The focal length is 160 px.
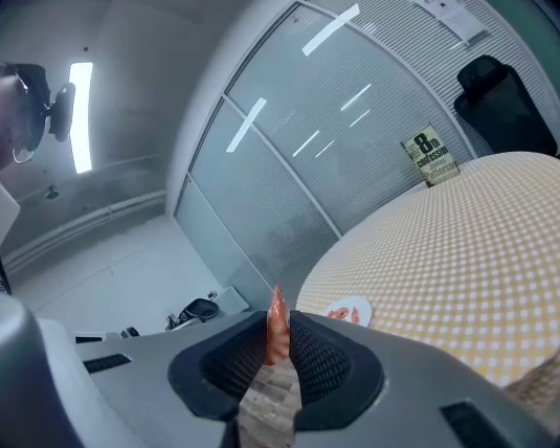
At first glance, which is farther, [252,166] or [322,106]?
[252,166]

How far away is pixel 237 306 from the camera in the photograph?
6.985ft

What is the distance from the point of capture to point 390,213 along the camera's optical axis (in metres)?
0.698

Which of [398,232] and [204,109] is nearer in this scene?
[398,232]

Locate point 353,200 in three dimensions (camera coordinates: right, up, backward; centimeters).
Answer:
(51.6, 17.0, -106.1)

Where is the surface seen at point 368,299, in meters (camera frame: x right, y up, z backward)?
(0.209, -0.175, -0.319)

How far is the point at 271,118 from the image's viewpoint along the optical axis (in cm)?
114.3

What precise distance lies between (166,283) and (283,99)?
271.6 cm

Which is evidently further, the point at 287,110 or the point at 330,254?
the point at 287,110

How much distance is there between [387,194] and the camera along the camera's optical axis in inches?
36.50

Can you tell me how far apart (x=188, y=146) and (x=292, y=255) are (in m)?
1.798

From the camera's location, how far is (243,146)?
1.353 metres

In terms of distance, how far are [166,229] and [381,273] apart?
2997 millimetres

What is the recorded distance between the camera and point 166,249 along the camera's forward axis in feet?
7.325

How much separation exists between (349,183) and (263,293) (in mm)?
1629

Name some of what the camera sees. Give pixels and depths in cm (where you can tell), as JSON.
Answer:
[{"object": "small sign", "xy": [425, 157]}, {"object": "plate", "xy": [349, 312], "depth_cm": 31.9}]

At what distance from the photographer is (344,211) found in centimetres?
111.7

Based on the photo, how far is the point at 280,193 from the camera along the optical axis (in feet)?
4.377
